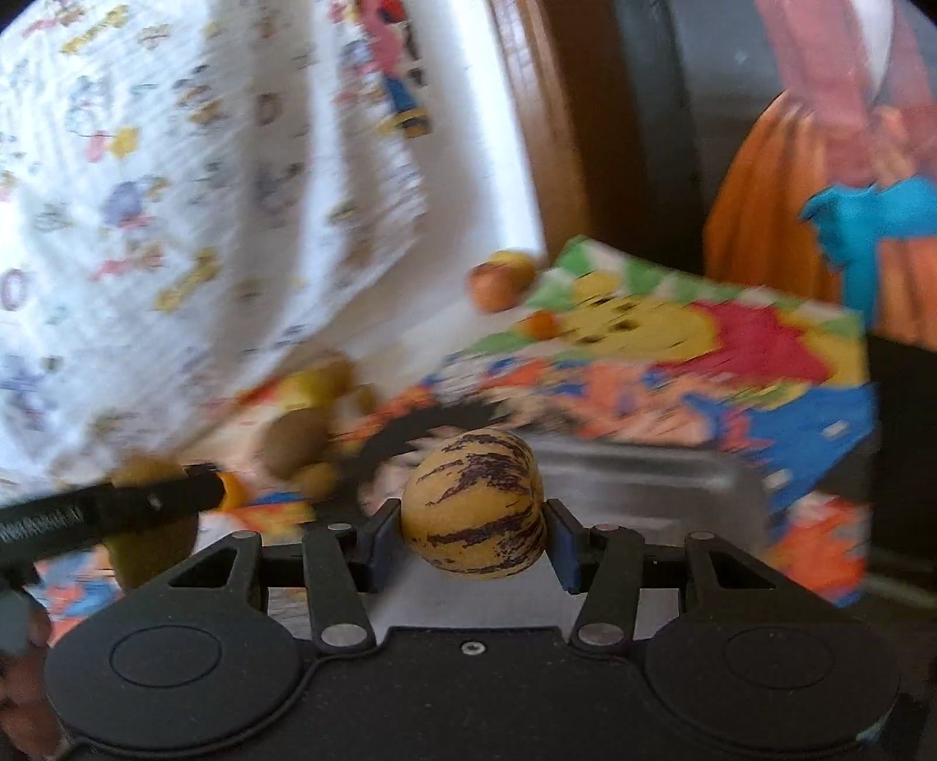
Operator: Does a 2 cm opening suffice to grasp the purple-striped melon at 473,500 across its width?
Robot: no
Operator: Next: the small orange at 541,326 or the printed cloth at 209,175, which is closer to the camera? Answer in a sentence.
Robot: Measured from the camera, the closer of the small orange at 541,326 and the printed cloth at 209,175 is the printed cloth.
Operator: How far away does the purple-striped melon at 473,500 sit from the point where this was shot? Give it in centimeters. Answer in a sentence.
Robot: The distance from the camera to the purple-striped melon at 473,500 is 11.2 cm.
